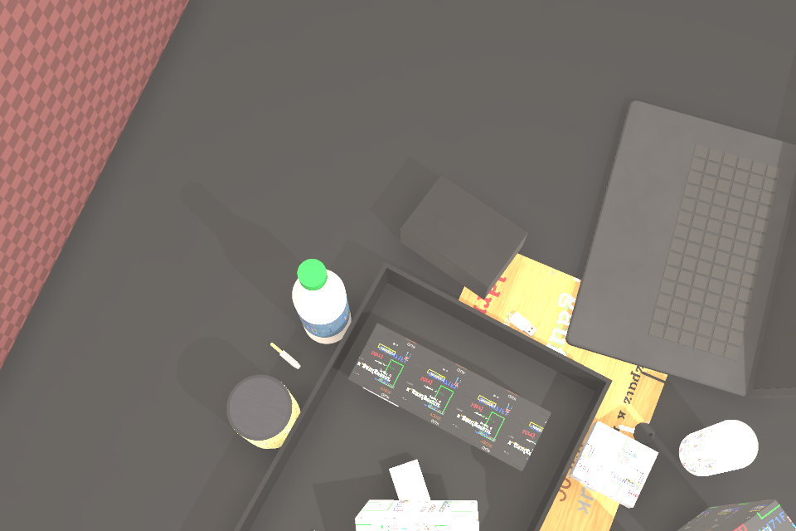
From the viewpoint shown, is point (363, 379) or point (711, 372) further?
point (711, 372)

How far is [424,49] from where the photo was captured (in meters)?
1.372

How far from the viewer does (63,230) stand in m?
1.283

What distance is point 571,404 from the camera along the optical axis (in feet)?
4.070

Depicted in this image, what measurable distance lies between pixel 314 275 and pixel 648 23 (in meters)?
0.638

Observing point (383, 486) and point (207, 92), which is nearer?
point (383, 486)

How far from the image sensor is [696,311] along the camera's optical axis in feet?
4.136

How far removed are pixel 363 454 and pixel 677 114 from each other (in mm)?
599

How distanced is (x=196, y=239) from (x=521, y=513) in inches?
20.88

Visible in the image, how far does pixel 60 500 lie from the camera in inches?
47.88

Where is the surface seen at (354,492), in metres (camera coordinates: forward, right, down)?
(1.213, -0.052, 0.271)

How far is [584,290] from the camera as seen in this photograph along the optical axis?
1269mm

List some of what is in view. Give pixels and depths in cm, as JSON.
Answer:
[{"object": "box", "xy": [449, 397], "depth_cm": 114.2}]

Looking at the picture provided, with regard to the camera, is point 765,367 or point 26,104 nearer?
point 26,104

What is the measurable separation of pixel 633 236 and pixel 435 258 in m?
0.255

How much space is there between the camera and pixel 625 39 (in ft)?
4.514

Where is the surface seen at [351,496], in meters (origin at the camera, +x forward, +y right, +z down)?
(1.212, -0.055, 0.276)

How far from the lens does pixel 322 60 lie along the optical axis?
1.369 meters
